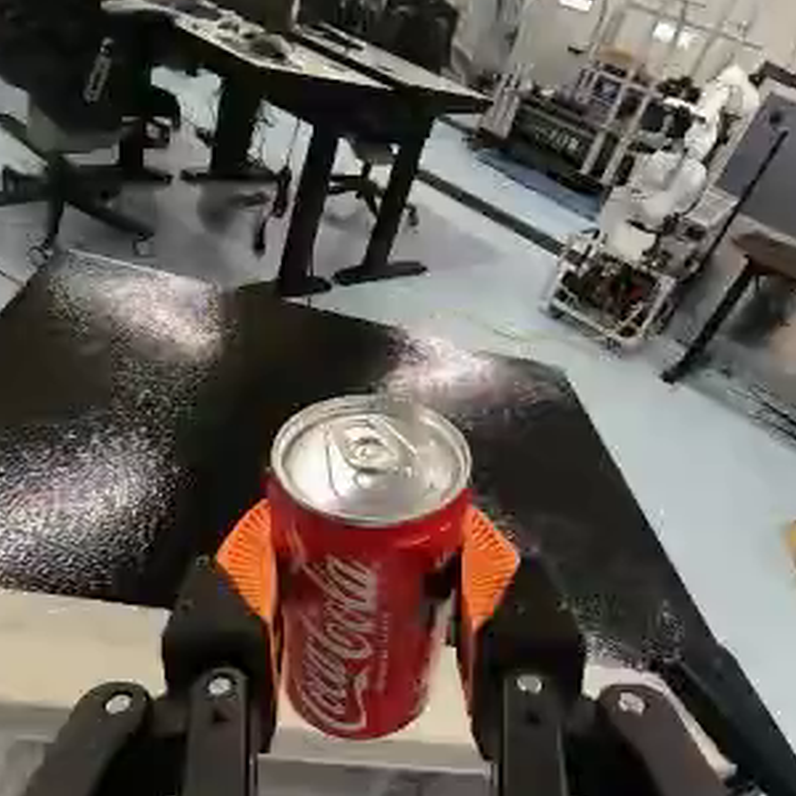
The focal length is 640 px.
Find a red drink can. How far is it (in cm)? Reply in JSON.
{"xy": [359, 603], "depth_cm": 13.1}
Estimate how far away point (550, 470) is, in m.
0.47
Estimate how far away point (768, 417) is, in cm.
284.3
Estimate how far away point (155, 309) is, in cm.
48.5
